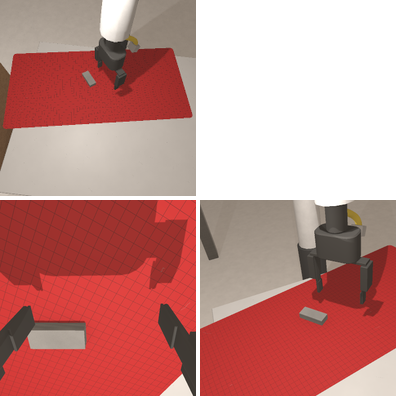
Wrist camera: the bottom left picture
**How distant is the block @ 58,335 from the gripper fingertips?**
Looks like 7.1 cm.

